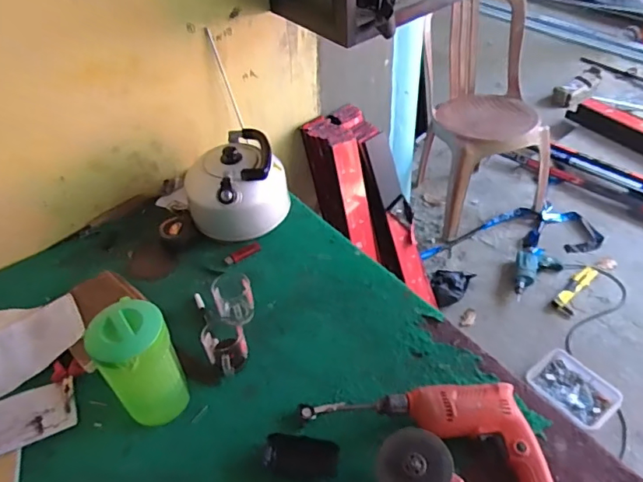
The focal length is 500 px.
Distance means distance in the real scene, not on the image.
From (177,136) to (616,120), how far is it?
211.9 cm

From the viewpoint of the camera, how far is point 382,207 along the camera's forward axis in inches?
58.25

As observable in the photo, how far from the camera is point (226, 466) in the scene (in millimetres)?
750

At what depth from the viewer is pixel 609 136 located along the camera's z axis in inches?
95.01

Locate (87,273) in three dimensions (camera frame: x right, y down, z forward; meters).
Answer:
(-0.523, 0.072, 1.124)

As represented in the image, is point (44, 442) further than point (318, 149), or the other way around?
point (318, 149)

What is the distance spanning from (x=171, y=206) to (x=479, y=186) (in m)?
1.495

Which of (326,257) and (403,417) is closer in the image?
(403,417)

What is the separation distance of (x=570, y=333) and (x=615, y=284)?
1.020 ft

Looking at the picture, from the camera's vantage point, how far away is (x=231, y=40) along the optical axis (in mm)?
1147

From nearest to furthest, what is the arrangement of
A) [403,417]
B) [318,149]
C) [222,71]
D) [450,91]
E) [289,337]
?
[403,417] < [289,337] < [222,71] < [318,149] < [450,91]

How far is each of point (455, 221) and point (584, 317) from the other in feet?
1.800

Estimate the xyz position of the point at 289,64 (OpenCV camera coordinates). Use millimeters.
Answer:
(-80, -450, 1275)

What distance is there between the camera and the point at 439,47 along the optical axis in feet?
6.247

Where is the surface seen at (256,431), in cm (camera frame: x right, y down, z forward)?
(-10.1, 29.4, 77.7)

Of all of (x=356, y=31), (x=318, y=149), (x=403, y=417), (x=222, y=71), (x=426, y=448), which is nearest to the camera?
(x=426, y=448)

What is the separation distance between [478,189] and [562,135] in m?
0.645

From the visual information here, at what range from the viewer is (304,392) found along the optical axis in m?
0.832

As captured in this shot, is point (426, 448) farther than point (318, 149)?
No

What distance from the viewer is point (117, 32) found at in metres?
1.013

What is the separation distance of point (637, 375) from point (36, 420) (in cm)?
160.6

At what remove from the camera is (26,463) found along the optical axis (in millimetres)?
763

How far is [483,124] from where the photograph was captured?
187.1cm
